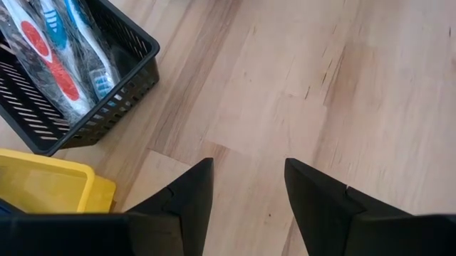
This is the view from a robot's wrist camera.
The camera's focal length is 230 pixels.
[request] How much more forward travel do the fingers need to be level with the yellow basket at pixel column 48, row 185, in millimeters? Reply in plain English.
[reply] The forward distance from the fingertips along the gripper's axis to the yellow basket at pixel column 48, row 185 is 73 millimeters.
[request] how far forward along the tool axis is the toothbrush at pixel column 30, row 32 relative to the finger tips
I need it in millimeters. Reply in plain English.
[reply] Ignoring sideways offset, the toothbrush at pixel column 30, row 32 is ahead of the fingertips along the gripper's pointing direction by 95 millimeters.
[request] teleop check: sideways distance from claw to the black basket at pixel column 30, row 114, in millimeters? Reply in plain English.
[reply] Centering the tool tip on the black basket at pixel column 30, row 114 calls for a sideways translation of 165 millimeters to the left.
[request] left/right distance from the fingertips to the yellow basket at pixel column 48, row 185
I need it in millimeters. Reply in plain English.
[reply] The horizontal offset in the image from the tool tip to the yellow basket at pixel column 48, row 185 is 169 millimeters to the left.
[request] To point the jaws dead-on at the toothbrush at pixel column 30, row 32, how much should they move horizontally and vertically in the gripper's own frame, in millimeters? Reply in plain English.
[reply] The end effector points straight at the toothbrush at pixel column 30, row 32 after shifting 164 millimeters to the left and 66 millimeters up.
[request] What is the forward (approach-axis) distance from the jaw tips to the black basket at pixel column 30, row 114, in millimeters? Reply in plain English.
[reply] The gripper's remaining advance to be level with the black basket at pixel column 30, row 114 is 73 millimeters.
